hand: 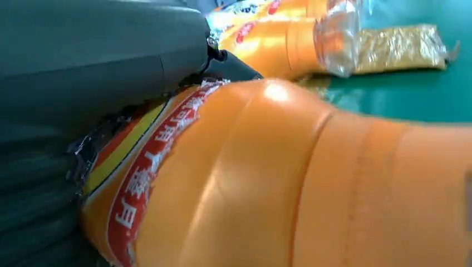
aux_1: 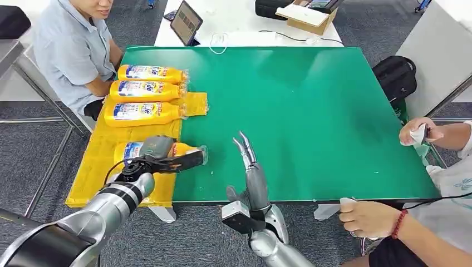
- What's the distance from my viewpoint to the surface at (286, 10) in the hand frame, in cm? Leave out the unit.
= 27.3
